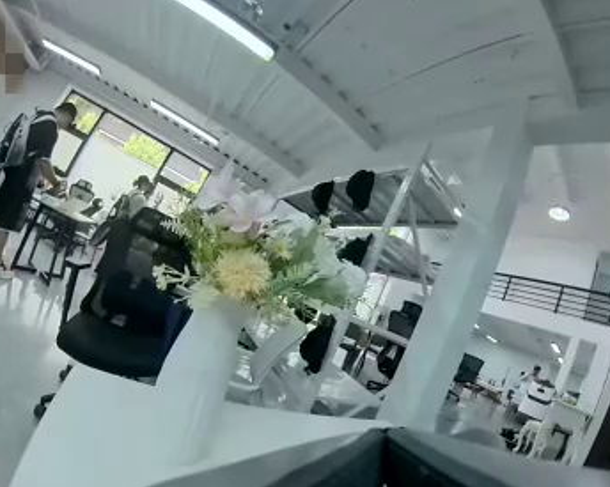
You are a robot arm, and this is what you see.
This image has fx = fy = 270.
How much farther than the spot at pixel [282, 404] is the spot at pixel [362, 55] from the camera (metres)?
0.79 meters
Give me the range from the camera to the spot at pixel [527, 434]. Use metres.
1.72 meters
Which has the lower depth value, the spot at pixel [266, 424] or the spot at pixel [577, 432]?
The spot at pixel [266, 424]
Report the depth value at the spot at pixel [577, 268]. Use metres.
4.19 meters
Quick check: how far is the spot at pixel [458, 310] from the spot at pixel [527, 434] (metres)?
2.38 meters
How much distance separates the camera from the spot at pixel [458, 310] (metres)?
1.12 meters
